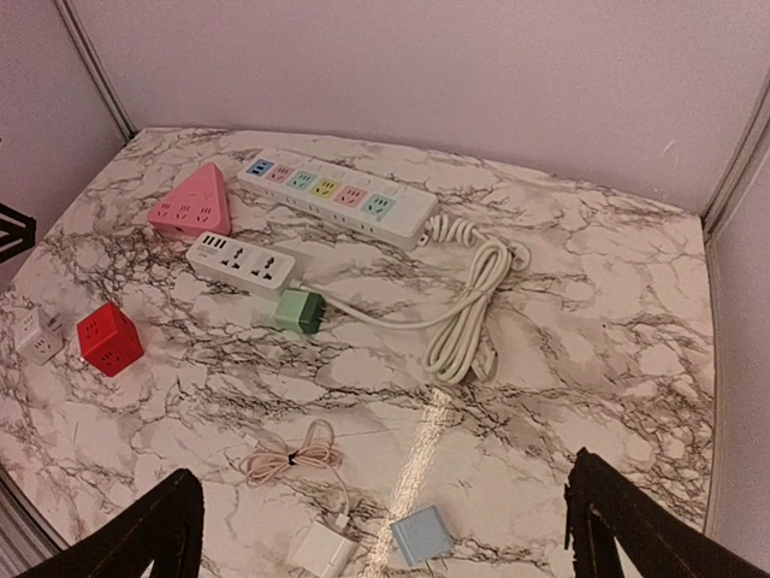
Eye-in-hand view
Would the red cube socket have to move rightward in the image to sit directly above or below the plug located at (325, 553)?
yes

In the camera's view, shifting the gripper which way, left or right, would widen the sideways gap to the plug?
right

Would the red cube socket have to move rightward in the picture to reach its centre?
yes

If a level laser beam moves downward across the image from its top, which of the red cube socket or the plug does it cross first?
the red cube socket

